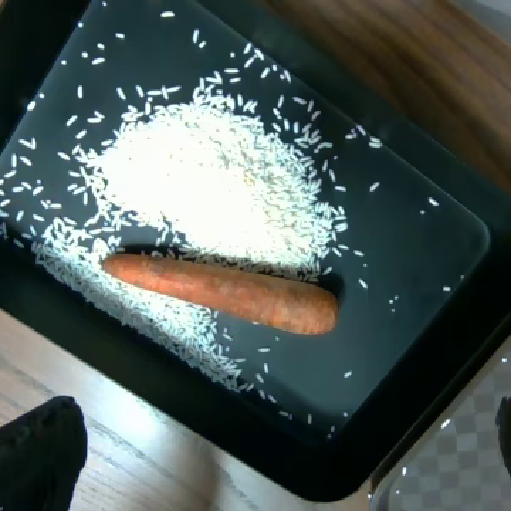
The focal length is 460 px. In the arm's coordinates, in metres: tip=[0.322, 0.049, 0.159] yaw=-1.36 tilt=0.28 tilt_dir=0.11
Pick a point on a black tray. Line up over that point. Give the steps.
Black tray: at (463, 246)
Going straight down, the gripper lands at: (279, 264)
Gap right in the image ≈ 0.104 m
Gap up in the image ≈ 0.011 m
Image right, in the arm's axes = (cos(yaw), sin(yaw)) = (cos(-1.36), sin(-1.36)) = (0.209, -0.978)
Image up, in the arm's axes = (-sin(yaw), cos(yaw)) = (0.978, 0.209)
Move = gap right · image right + gap up · image up = 0.104 · (0.209, -0.978) + 0.011 · (0.978, 0.209) = (0.032, -0.099) m
Target = tip + move = (0.322, 0.049) + (0.032, -0.099) = (0.354, -0.050) m
Length of the move = √(0.032² + (-0.099)²) = 0.104 m
Already lined up (within 0.02 m)? 0.104 ≥ 0.02, so no
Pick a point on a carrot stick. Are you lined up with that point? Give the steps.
Carrot stick: at (290, 305)
Going straight down, the gripper lands at: (279, 264)
Gap right in the image ≈ 0.006 m
Gap up in the image ≈ -0.018 m
Image right, in the arm's axes = (cos(yaw), sin(yaw)) = (cos(-1.36), sin(-1.36)) = (0.209, -0.978)
Image up, in the arm's axes = (-sin(yaw), cos(yaw)) = (0.978, 0.209)
Move = gap right · image right + gap up · image up = 0.006 · (0.209, -0.978) + (-0.018) · (0.978, 0.209) = (-0.016, -0.010) m
Target = tip + move = (0.322, 0.049) + (-0.016, -0.010) = (0.306, 0.039) m
Length of the move = √((-0.016)² + (-0.010)²) = 0.019 m
Lined up (within 0.02 m)? 0.019 < 0.02, so yes
